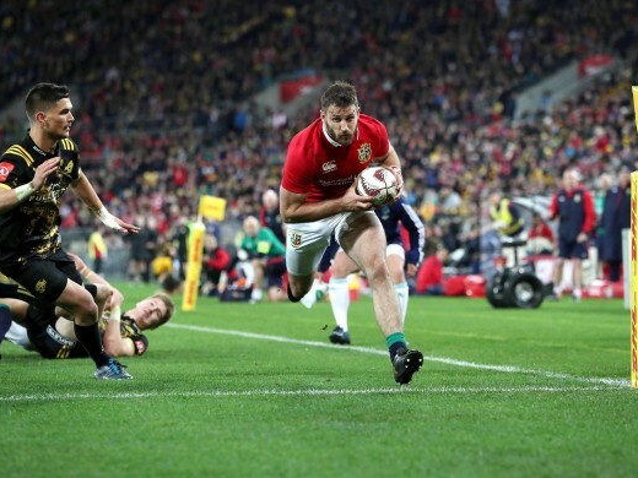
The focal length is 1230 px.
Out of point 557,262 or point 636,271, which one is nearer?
point 636,271

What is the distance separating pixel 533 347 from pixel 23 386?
208 inches

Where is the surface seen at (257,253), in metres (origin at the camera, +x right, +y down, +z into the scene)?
(-1.21, 0.28, 23.96)

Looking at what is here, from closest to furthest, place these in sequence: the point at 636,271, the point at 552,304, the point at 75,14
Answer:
the point at 636,271 < the point at 552,304 < the point at 75,14

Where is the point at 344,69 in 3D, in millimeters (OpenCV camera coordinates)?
(973, -6575, 47397)

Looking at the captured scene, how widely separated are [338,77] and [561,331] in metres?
35.0

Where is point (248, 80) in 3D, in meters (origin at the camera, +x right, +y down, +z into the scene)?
(-2.85, -6.41, 49.49)

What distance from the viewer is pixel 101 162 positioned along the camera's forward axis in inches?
1846

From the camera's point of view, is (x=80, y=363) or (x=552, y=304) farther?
(x=552, y=304)

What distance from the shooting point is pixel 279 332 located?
14119 millimetres

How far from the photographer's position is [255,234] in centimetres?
2377

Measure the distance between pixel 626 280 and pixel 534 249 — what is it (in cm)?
759

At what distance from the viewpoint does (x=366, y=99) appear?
144ft

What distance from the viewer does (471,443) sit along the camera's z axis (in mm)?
5470

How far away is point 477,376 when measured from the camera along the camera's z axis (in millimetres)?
8506

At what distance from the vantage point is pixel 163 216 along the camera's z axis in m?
40.4

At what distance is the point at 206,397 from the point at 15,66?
47640 millimetres

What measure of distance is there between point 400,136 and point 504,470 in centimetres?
3505

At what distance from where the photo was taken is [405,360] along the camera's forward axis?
24.3ft

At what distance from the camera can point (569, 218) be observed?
21911 millimetres

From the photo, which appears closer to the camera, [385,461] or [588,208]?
[385,461]

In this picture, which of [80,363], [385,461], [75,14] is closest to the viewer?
[385,461]

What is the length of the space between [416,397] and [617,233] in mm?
15032
